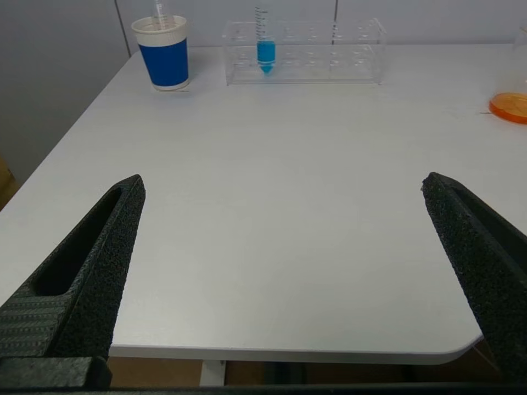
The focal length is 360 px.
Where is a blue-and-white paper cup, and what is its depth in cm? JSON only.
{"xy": [162, 43], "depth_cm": 49.2}
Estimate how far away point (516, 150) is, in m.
0.402
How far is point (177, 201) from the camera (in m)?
0.357
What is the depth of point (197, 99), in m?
0.523
